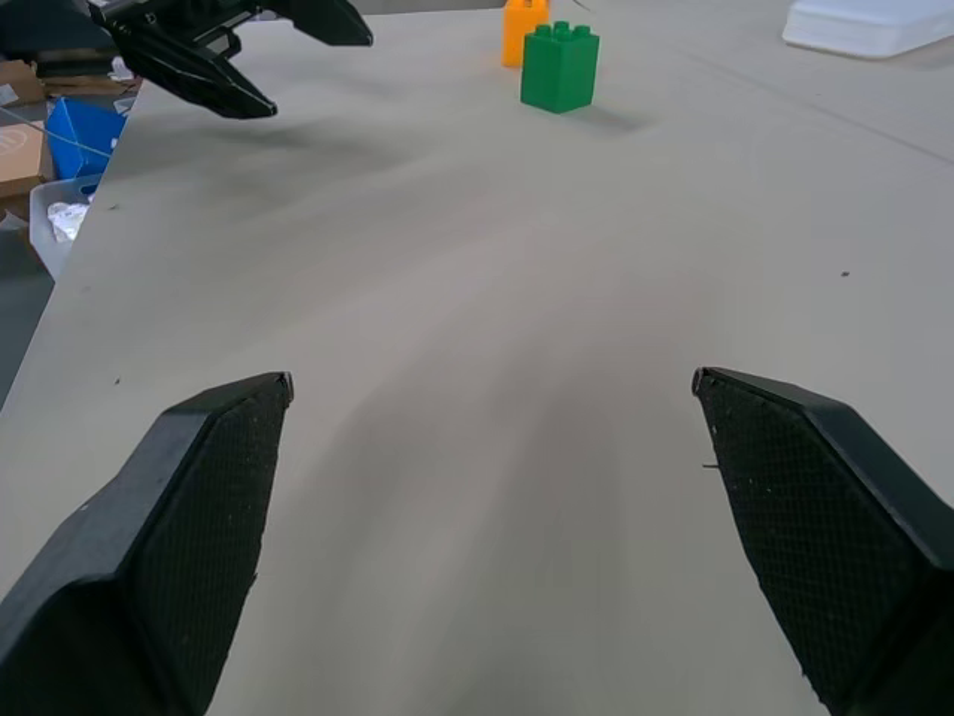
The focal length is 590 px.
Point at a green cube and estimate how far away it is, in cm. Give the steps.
Location: (558, 78)
Edge pixels: (524, 63), (595, 70)
Span in pixels = sqrt((595 - 524)^2 + (70 - 63)^2) = 71 px
Physical span: about 4.2 cm
Depth = focal length * physical span / span in pixels = 590 * 4.2 / 71 = 34.9 cm
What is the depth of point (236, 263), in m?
0.214
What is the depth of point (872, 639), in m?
0.061
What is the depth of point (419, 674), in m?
0.105
